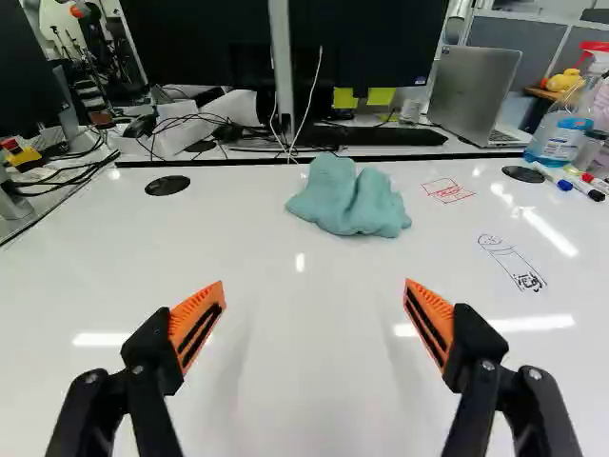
the black drawing near (513, 262) depth value: 33 cm
depth of the keyboard near (381, 137): 65 cm
the laptop near (475, 95) observed depth: 63 cm
viewer distance to the towel near (350, 198): 40 cm
